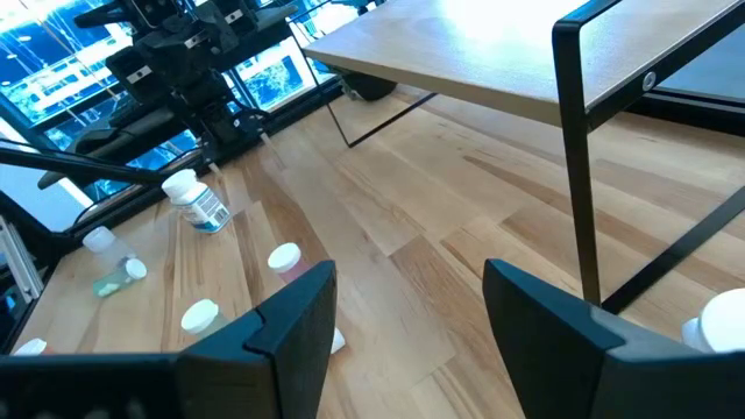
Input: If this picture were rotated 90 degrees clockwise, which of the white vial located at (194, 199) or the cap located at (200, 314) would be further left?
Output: the cap
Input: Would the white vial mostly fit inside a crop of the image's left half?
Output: yes
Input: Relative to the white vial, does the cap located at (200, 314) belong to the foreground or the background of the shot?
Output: the foreground
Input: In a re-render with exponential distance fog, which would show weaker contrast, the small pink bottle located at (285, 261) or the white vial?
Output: the white vial
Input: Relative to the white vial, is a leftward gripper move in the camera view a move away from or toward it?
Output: toward
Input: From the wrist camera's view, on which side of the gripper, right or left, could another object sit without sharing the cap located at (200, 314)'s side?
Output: right
